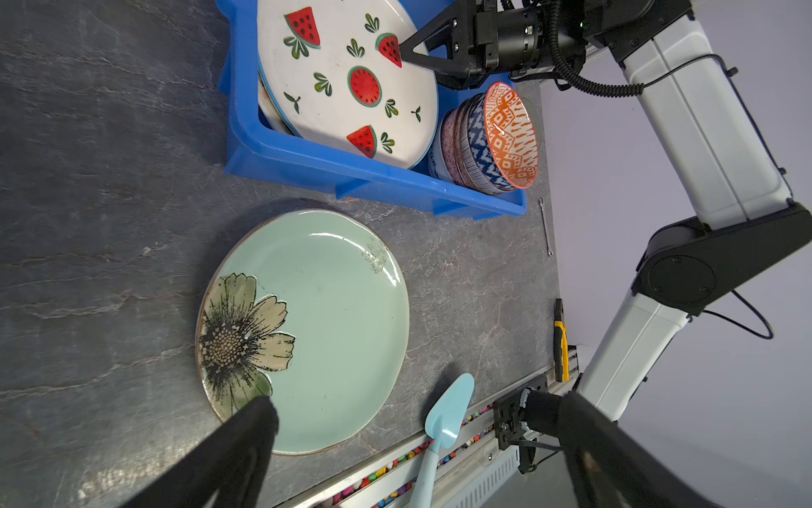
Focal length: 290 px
To bring the jaws onto the cream plate seen at column 356, row 101 vertically in the wrist view, the gripper should travel 8.3 cm up.
The along-axis distance from the fingertips to the green plate seen at column 303, row 320 works out to 14.7 cm.
The cream plate seen at column 356, row 101 lies ahead of the gripper tips, along the gripper axis, by 27.3 cm.
The green plate seen at column 303, row 320 is positioned to the gripper's left.
To reach the cream plate seen at column 356, row 101, the hand has to go left.
